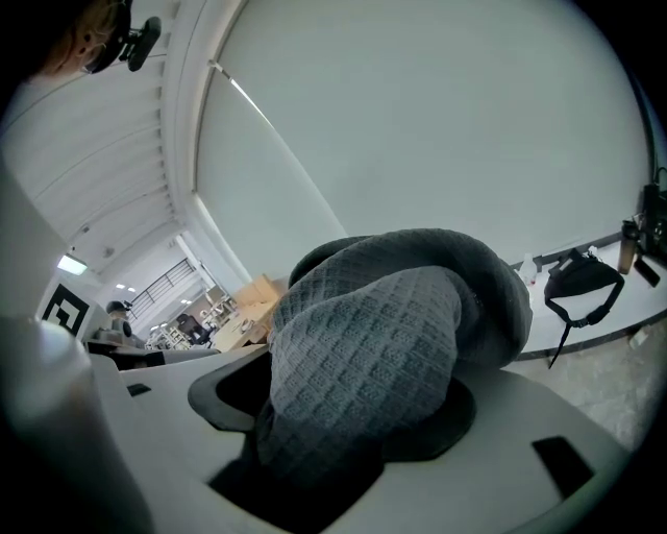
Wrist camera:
[INFO] viewer distance to the surface at column 353, row 121: 49.8 cm
[INFO] nearer to lens (the surface at column 422, row 166 / the surface at column 274, row 277): the surface at column 422, row 166
[INFO] the surface at column 445, row 158 camera range: 42.7 cm
